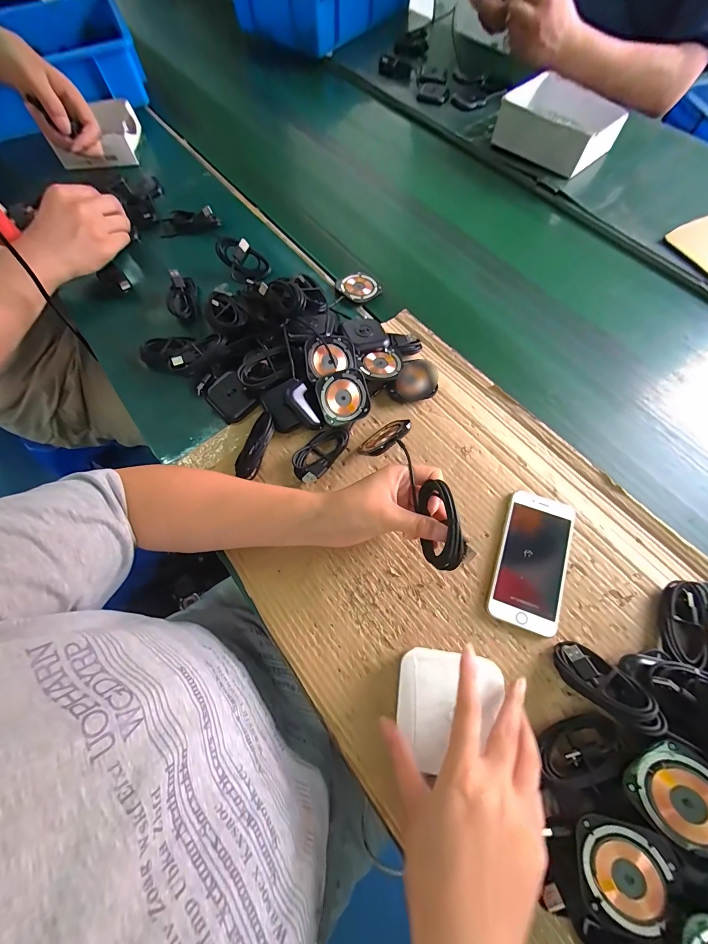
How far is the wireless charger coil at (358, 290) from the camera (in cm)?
50.2
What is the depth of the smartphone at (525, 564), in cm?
35.0
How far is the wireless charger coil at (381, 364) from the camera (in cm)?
42.5
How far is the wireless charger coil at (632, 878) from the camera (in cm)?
24.2
